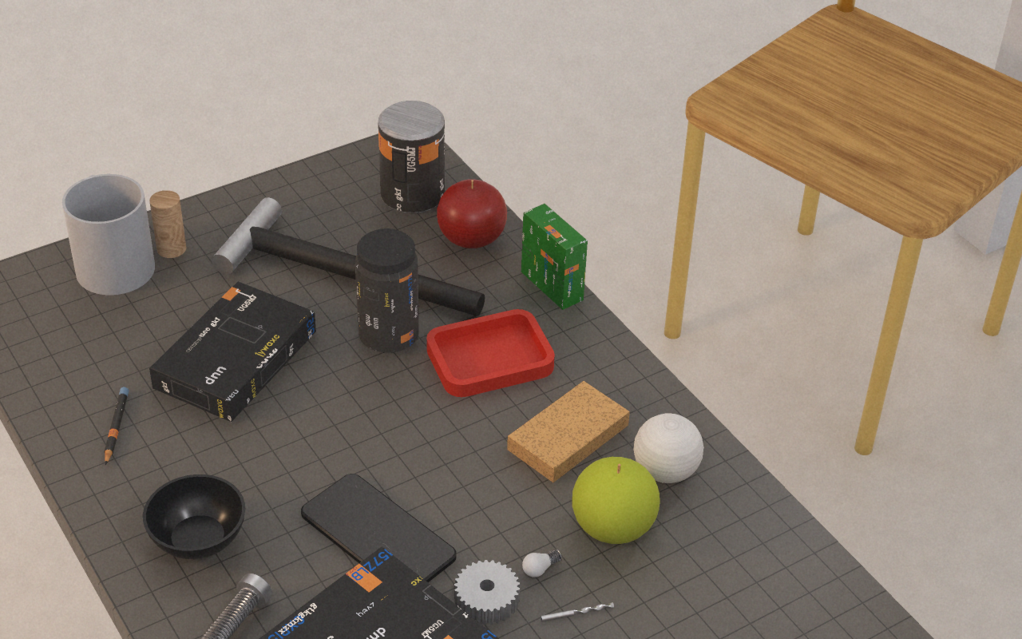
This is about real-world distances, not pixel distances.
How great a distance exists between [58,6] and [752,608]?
2.482m

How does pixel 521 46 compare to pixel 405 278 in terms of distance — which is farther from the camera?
pixel 521 46

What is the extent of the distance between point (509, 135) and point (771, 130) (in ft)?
2.794

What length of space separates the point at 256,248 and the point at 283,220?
65 mm

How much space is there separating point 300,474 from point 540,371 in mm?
271

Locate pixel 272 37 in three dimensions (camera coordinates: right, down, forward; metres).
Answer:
(-0.486, -0.576, 3.460)

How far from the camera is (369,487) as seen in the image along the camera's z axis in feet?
5.291

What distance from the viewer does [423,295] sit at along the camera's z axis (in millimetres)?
1811

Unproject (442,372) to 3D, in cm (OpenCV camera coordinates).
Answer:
(-6.9, 5.4, 171.9)

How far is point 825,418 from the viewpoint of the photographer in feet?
8.801

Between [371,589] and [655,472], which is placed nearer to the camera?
[371,589]

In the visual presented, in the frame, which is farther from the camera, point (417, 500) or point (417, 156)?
point (417, 156)

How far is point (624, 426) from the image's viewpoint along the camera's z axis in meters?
1.688

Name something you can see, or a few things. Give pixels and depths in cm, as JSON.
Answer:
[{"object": "box", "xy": [568, 430], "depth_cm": 165.7}]

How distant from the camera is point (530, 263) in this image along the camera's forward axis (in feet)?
6.031

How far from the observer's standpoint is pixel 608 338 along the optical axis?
5.869ft

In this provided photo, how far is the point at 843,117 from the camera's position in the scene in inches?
98.37

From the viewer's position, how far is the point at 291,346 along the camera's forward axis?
1.744 m
